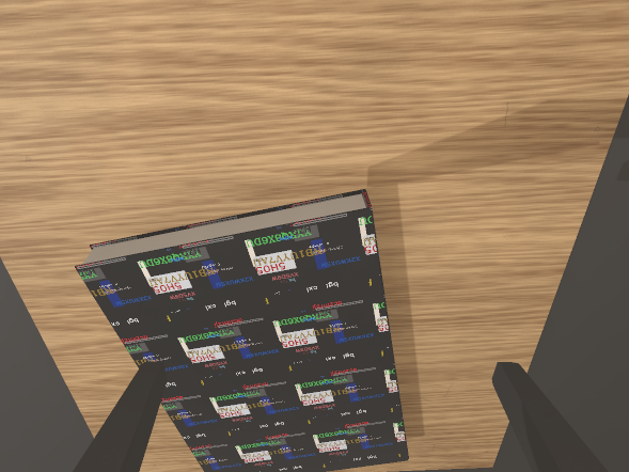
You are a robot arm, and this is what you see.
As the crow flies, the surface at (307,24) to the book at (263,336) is 6.7 inches.
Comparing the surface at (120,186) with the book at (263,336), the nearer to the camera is the surface at (120,186).
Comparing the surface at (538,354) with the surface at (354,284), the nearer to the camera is the surface at (354,284).
